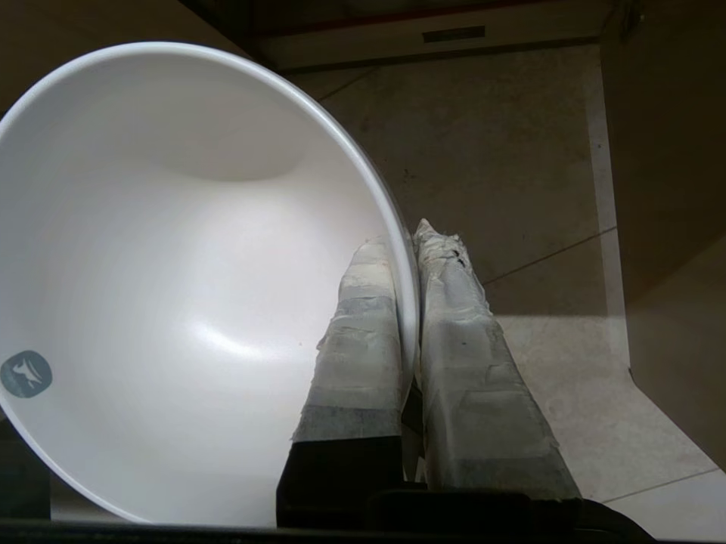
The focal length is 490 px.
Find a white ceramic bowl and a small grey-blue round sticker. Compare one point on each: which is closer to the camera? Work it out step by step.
White ceramic bowl: pixel (177, 205), depth ≈ 15.7 cm
Small grey-blue round sticker: pixel (32, 371), depth ≈ 13.4 cm
Comparison: 13.4 < 15.7
Answer: small grey-blue round sticker
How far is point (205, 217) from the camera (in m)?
0.16
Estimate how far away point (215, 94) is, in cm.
12.6
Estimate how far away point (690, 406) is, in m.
0.43
